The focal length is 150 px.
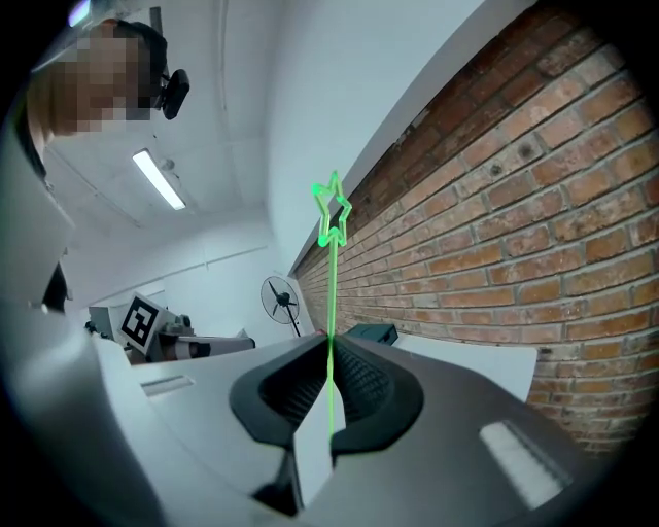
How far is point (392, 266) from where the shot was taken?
623 millimetres

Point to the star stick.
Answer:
(333, 277)

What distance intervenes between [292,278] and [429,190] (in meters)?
2.70

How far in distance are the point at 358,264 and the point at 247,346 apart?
718 mm

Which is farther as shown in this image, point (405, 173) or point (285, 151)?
point (285, 151)

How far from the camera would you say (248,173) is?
2.11m

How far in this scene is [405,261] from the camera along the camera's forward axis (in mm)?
557

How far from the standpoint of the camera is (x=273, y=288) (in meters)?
2.26

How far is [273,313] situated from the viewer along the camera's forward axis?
7.643ft

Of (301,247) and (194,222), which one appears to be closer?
(301,247)

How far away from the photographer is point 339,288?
1181 mm

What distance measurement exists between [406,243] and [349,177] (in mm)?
315

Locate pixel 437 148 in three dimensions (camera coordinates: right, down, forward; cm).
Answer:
(29.0, -31.0, 32.4)

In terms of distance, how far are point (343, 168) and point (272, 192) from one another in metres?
1.73

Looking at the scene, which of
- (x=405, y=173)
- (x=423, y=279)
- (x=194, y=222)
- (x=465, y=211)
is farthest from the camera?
(x=194, y=222)

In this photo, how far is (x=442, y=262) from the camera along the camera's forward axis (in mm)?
422

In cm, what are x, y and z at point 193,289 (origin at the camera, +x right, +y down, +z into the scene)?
(-256.7, 53.1, 229.3)

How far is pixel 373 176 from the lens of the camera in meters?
0.57
